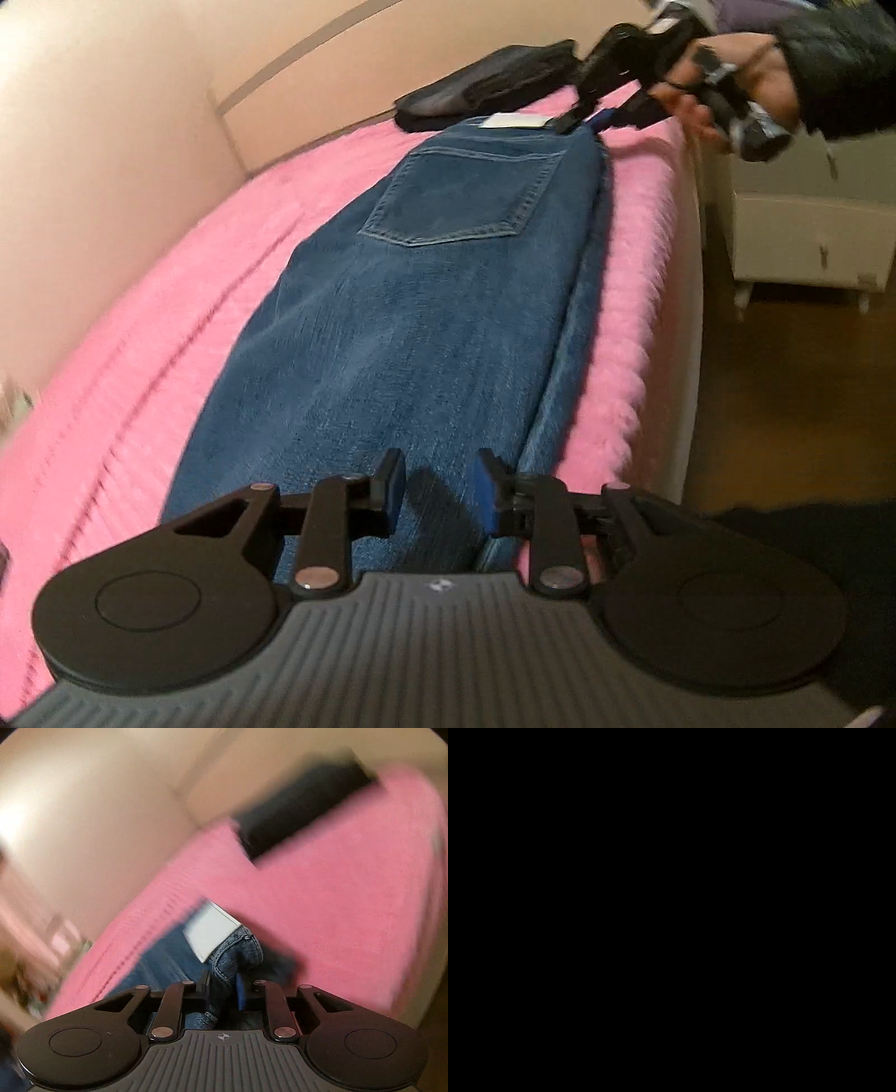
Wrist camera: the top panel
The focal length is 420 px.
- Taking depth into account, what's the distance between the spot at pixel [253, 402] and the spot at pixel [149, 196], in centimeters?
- roughly 141.9 cm
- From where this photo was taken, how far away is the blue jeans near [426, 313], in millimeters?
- Roughly 238 mm.
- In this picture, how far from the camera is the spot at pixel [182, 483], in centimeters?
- Estimated at 23.0 cm.
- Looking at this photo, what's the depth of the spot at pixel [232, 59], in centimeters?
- 105.4 cm or so.
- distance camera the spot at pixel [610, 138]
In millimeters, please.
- It's roughly 377 mm from the lens.
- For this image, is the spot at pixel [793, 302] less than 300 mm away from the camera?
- nope
